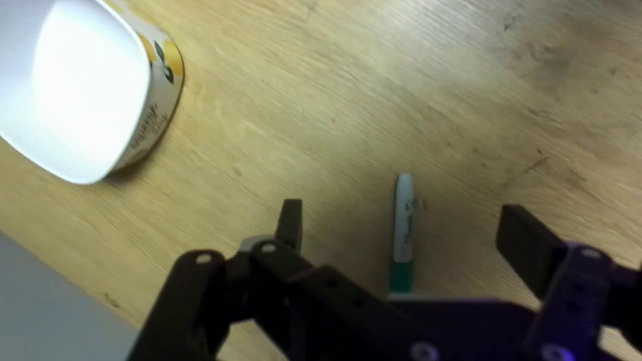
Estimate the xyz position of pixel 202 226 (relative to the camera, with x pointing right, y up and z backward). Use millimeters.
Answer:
(-134, -50, -410)

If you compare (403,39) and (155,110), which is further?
(155,110)

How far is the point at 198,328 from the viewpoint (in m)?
0.08

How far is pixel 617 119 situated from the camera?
0.29 meters

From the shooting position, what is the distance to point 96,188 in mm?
427

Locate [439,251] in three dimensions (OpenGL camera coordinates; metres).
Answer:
(0.112, -0.068, -0.358)

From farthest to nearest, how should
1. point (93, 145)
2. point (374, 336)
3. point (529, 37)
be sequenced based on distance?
point (93, 145), point (529, 37), point (374, 336)

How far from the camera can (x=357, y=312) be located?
0.08 meters

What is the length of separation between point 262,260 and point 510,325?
0.221 ft

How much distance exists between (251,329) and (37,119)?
13.20 inches

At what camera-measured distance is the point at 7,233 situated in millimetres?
480

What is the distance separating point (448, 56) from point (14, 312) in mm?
536

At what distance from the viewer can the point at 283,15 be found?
1.074ft

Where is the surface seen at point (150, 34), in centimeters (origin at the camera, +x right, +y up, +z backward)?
(-15.5, 13.2, -33.0)

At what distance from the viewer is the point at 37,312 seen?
434 millimetres

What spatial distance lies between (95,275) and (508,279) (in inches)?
18.98

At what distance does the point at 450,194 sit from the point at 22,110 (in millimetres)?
456

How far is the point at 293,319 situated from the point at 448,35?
0.28 metres

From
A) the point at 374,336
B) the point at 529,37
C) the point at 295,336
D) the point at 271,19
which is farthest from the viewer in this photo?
the point at 271,19

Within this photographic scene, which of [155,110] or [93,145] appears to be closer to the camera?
[155,110]

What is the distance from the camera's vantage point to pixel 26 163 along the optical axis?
44.0cm

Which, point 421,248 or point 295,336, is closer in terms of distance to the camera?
point 295,336

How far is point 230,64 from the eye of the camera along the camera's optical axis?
351 mm
